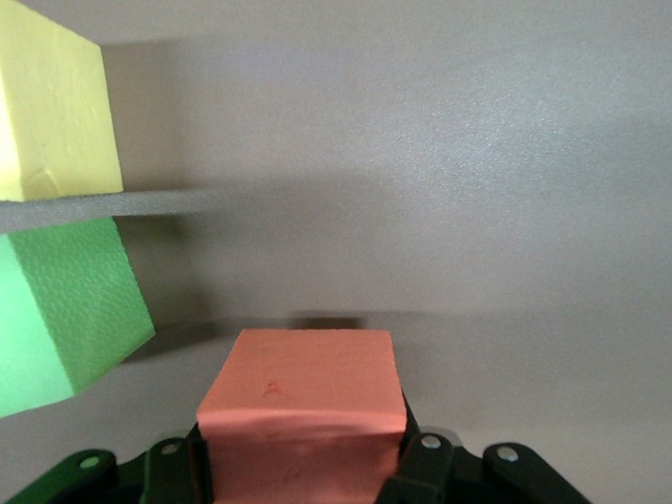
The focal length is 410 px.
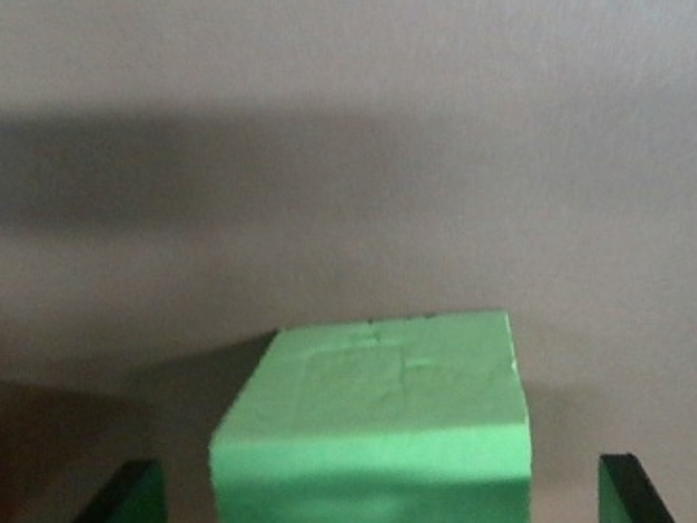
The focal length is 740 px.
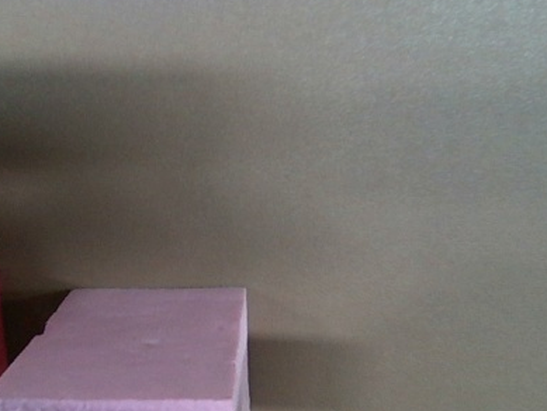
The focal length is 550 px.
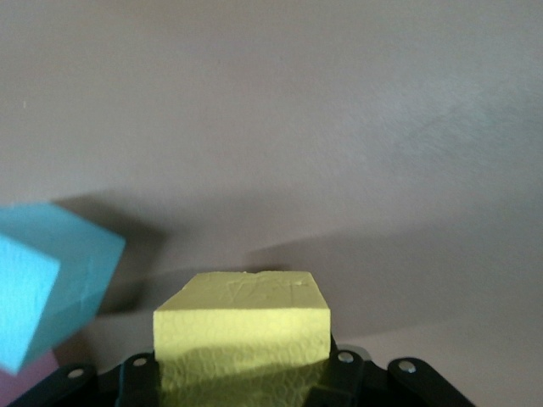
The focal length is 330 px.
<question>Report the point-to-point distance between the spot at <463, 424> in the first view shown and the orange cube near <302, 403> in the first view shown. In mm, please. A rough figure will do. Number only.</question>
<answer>119</answer>
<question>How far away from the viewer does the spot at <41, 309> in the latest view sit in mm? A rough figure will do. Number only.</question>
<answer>151</answer>
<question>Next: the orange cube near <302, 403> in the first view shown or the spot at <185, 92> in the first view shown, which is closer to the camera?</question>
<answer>orange cube near <302, 403> in the first view shown</answer>
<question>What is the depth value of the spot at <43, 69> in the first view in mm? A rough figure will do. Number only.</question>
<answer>141</answer>
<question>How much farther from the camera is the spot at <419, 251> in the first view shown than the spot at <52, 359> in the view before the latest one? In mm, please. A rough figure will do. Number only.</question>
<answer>52</answer>
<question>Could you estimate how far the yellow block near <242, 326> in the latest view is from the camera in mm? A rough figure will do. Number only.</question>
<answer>105</answer>
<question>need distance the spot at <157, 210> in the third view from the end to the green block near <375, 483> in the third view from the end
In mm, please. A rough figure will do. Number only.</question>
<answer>95</answer>
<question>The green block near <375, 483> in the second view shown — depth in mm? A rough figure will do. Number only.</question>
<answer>133</answer>
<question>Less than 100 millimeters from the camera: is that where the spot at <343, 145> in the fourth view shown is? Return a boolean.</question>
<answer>False</answer>
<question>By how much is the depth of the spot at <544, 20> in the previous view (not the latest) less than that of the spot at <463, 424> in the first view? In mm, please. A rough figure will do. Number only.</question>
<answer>45</answer>
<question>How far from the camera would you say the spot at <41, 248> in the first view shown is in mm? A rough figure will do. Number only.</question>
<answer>141</answer>
